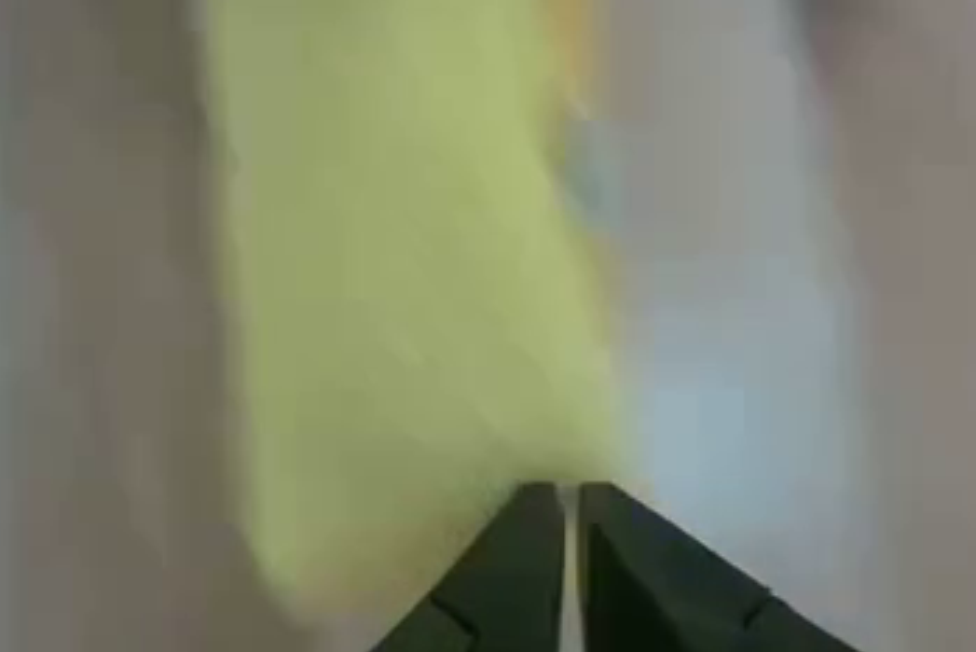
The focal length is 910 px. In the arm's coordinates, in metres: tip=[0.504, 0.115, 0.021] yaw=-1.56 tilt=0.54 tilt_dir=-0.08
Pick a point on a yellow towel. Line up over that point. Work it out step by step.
Yellow towel: pixel (429, 393)
Spot straight below the gripper: (534, 515)
Gap right in the image ≈ -0.017 m
Gap up in the image ≈ 0.018 m
Image right, in the arm's axes = (cos(yaw), sin(yaw)) = (cos(-1.56), sin(-1.56)) = (0.011, -1.000)
Image up, in the arm's axes = (-sin(yaw), cos(yaw)) = (1.000, 0.011)
Move = gap right × image right + gap up × image up = -0.017 × (0.011, -1.000) + 0.018 × (1.000, 0.011) = (0.018, 0.017) m
Target = tip + move = (0.504, 0.115) + (0.018, 0.017) = (0.522, 0.132) m
Length of the move = √(0.018² + 0.017²) = 0.025 m
Already lined up (within 0.02 m)? 0.025 ≥ 0.02, so no
